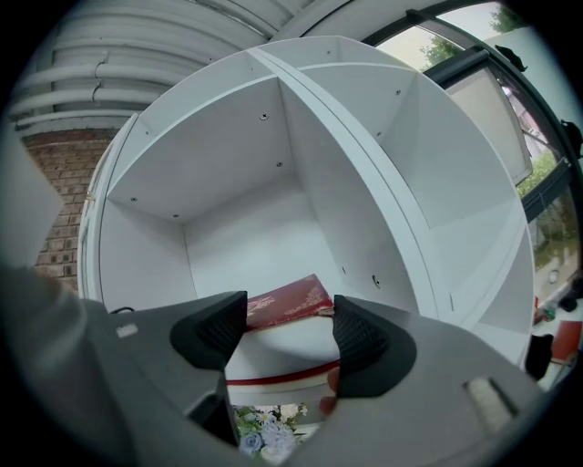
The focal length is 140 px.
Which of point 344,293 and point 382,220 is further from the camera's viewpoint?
point 344,293

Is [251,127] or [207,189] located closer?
[251,127]

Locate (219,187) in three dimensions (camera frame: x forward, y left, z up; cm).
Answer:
(30.5, 17.5, 10.2)

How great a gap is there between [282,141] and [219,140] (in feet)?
0.399

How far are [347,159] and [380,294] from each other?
0.135 meters

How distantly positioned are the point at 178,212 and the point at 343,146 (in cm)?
41.3

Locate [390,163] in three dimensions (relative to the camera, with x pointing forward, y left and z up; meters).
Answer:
(0.083, -0.072, 0.048)

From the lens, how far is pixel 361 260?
0.470 feet

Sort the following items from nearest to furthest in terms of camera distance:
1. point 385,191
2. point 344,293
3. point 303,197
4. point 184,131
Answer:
point 385,191
point 184,131
point 344,293
point 303,197

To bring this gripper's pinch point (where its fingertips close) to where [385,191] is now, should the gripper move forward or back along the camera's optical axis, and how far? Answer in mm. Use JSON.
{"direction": "back", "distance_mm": 26}

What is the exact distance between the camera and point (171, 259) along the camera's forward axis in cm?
29.2

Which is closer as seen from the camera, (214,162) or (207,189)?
(214,162)

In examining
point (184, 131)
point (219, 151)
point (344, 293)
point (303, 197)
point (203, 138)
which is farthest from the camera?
point (303, 197)

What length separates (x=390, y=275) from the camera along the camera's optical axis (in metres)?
0.091

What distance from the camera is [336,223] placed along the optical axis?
0.613 ft

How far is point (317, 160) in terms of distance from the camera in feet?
0.511

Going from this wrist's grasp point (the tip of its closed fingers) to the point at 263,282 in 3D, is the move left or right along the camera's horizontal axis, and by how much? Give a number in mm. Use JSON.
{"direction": "left", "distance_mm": 62}

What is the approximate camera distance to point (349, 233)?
153 millimetres

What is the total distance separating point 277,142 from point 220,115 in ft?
0.390

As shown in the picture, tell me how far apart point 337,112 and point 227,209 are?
0.351 m

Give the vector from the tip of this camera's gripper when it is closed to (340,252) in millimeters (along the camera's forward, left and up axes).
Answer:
(119, -89, 14)

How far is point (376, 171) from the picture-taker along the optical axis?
0.084 metres

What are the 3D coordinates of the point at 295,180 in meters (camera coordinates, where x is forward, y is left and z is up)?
(0.355, -0.009, 0.132)

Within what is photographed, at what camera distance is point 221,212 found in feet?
1.200

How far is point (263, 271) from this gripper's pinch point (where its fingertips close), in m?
0.230

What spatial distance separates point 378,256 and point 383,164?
7.2 centimetres

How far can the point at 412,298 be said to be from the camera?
6.8cm
